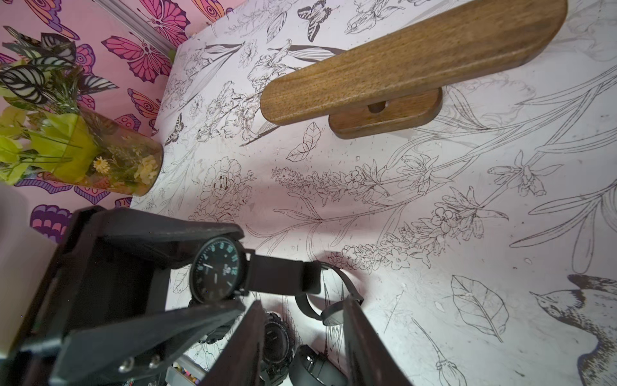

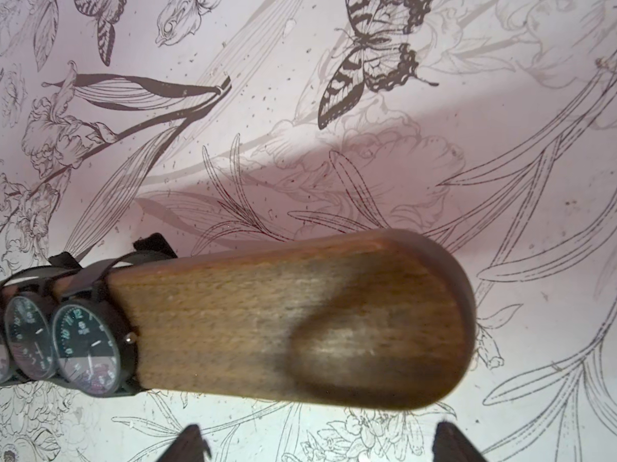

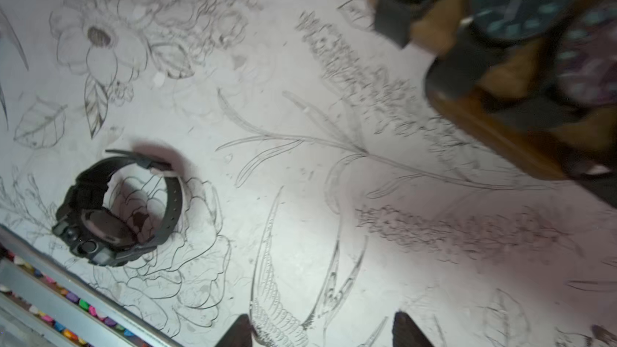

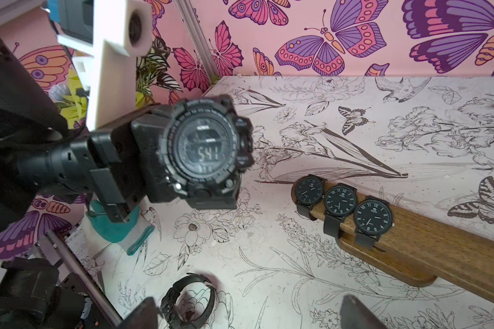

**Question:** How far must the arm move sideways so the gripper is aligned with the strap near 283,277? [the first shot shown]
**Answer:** 1.3 cm left

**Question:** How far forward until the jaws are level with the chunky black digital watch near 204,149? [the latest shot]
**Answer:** 4.7 cm

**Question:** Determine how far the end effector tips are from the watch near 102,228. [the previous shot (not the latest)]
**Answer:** 18.9 cm

